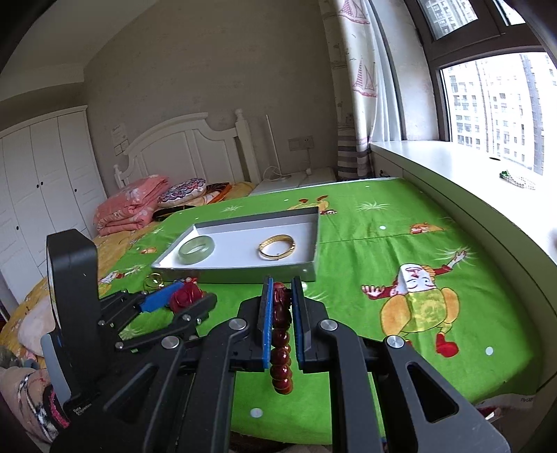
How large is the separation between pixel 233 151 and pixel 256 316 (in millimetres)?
1601

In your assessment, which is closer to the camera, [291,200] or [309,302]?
[309,302]

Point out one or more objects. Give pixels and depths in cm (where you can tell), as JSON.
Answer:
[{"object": "rose", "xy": [184, 299], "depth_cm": 18.2}, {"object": "dark red bead bracelet", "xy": [280, 348]}, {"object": "window ledge", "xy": [452, 167]}]

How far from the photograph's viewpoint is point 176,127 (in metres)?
1.469

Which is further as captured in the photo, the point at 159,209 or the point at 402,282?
the point at 159,209

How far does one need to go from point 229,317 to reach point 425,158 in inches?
23.75

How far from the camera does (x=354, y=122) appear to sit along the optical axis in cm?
85.8

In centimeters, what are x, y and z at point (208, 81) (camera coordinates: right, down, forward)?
(-55.2, -114.8, 129.6)

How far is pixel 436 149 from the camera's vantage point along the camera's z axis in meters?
0.586

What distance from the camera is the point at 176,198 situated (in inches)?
49.21

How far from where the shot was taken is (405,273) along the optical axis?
0.778 feet

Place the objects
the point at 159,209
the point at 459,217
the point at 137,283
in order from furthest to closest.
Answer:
the point at 159,209, the point at 137,283, the point at 459,217

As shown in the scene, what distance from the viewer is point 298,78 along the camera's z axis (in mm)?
1210

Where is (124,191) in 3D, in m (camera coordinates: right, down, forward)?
(-1.265, -0.317, 1.399)

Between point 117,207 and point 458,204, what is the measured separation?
190.9cm

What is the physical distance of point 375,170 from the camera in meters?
0.928

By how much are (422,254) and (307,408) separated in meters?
0.247

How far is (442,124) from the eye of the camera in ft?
2.453
